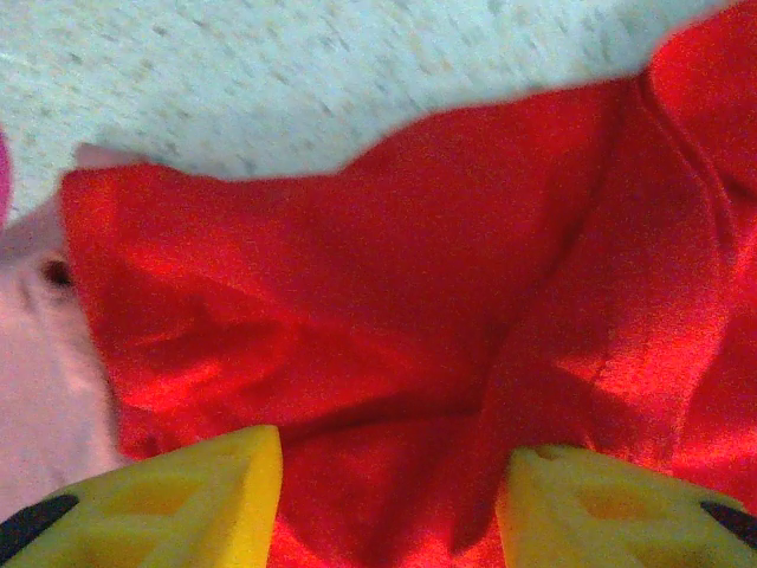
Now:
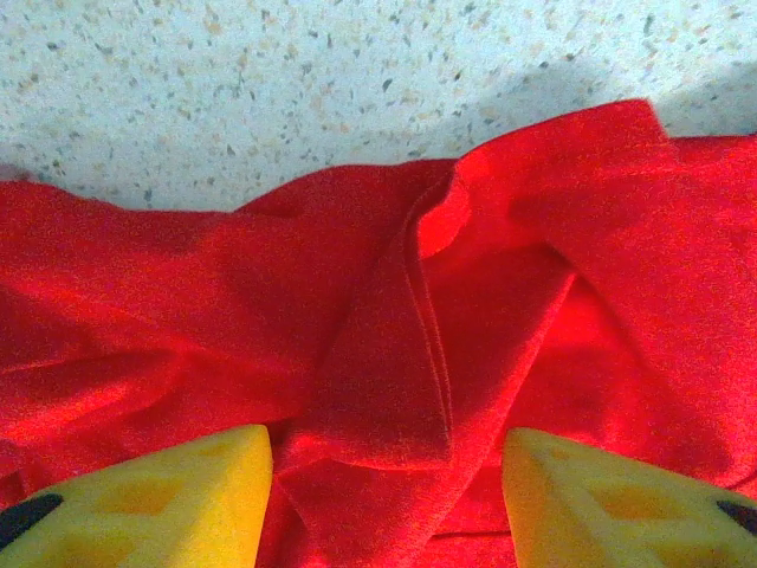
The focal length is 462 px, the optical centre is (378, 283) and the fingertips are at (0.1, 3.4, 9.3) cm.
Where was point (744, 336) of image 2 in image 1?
out of view
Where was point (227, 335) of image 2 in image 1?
[331, 306]
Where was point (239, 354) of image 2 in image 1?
[345, 325]
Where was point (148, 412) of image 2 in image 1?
[261, 383]
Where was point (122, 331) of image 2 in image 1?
[232, 304]
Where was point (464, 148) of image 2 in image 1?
[598, 70]
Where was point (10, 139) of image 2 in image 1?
[132, 127]
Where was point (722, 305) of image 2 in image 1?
out of view
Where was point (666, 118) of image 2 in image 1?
out of view
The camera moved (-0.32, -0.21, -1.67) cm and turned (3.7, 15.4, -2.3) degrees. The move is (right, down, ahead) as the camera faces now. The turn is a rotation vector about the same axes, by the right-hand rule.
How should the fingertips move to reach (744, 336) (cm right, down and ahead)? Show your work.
Same point in image 1: out of view, so can't triangulate
Depth ≈ 12.1 cm
Right of the camera = (x - centre x) * depth / focal length = (744 - 378) * 12.1 / 462 = 9.6 cm
Down from the camera = (y - centre y) * depth / focal length = (336 - 283) * 12.1 / 462 = 1.4 cm
From the fingertips = (right, down, depth) - fingertips = (9.6, 1.4, 12.1) - (0.1, 3.4, 9.3) = (9.5, -2.0, 2.8) cm
If I closed now, would that point be between the fingertips? no
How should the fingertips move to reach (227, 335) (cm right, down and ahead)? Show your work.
Same point in image 1: (331, 306)
Lens distortion: small
Corrected for the turn = (331, 306) rotated by (-3.7, -15.4, 2.3) degrees = (196, 334)
Parallax in x = 196 - 227 = -31 px
Pixels from centre = 196 - 378 = -182 px
Depth = (focal length * move right - pixels from centre * move ahead) / parallax = (462 * (-0.32) - (-182) * (-1.67)) / (-31) = (-147.84 - 303.94) / (-31) = -451.78 / (-31) = 14.6 cm
Right of the camera = (x - centre x) * depth / focal length = (227 - 378) * 14.6 / 462 = -4.8 cm
Down from the camera = (y - centre y) * depth / focal length = (335 - 283) * 14.6 / 462 = 1.6 cm
From the fingertips = (right, down, depth) - fingertips = (-4.8, 1.6, 14.6) - (0.1, 3.4, 9.3) = (-4.9, -1.8, 5.3) cm
If I closed now, would that point be between the fingertips? no
